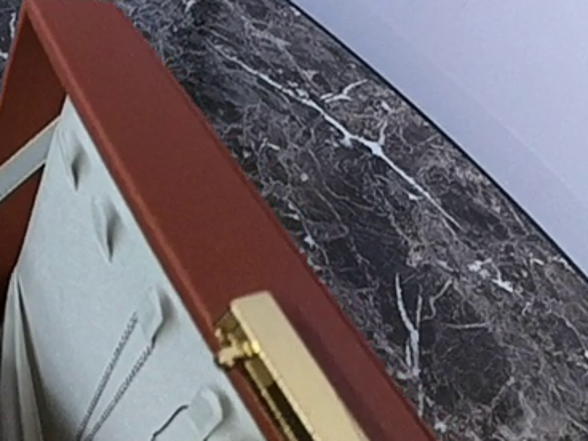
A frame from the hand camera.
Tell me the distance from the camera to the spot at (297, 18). 23.0 inches
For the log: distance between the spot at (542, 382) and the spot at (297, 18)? 17.5 inches
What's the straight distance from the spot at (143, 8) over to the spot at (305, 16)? 8.2 inches
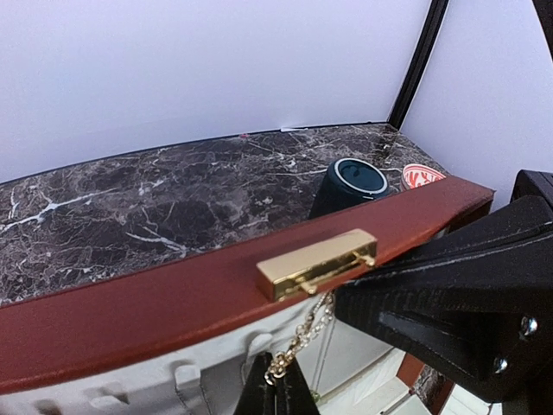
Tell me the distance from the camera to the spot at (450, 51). 22.1 inches
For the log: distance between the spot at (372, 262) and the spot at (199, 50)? 17.6 inches
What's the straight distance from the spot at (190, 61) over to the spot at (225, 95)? 3.7 inches
